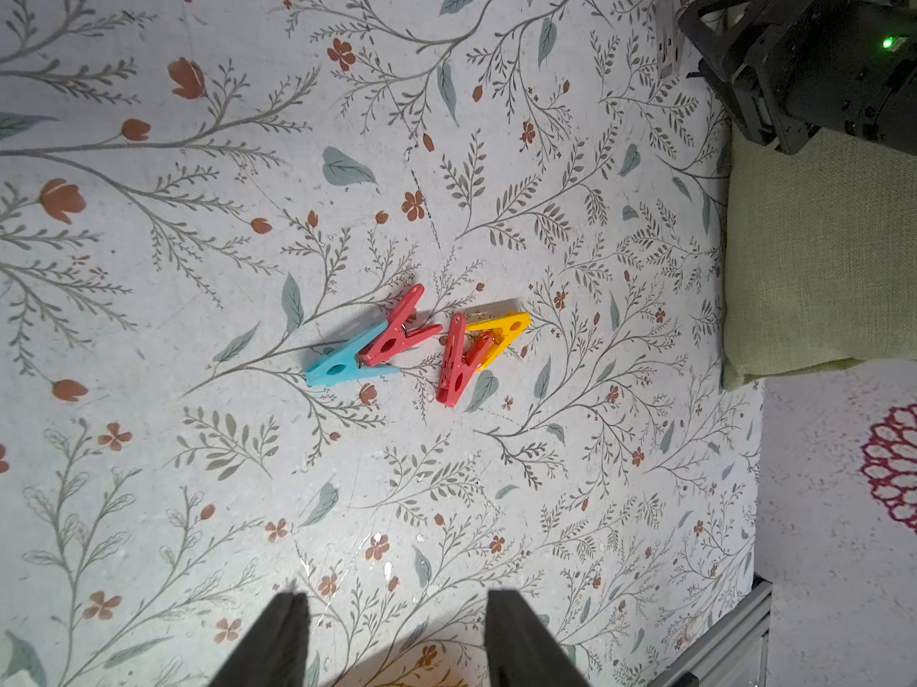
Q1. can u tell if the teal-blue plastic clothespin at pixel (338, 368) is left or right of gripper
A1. Left

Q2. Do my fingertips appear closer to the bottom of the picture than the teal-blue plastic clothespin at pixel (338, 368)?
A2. Yep

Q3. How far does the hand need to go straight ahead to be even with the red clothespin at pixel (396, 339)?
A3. 0.168 m

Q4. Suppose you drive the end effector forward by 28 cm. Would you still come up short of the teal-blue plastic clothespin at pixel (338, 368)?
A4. Nope

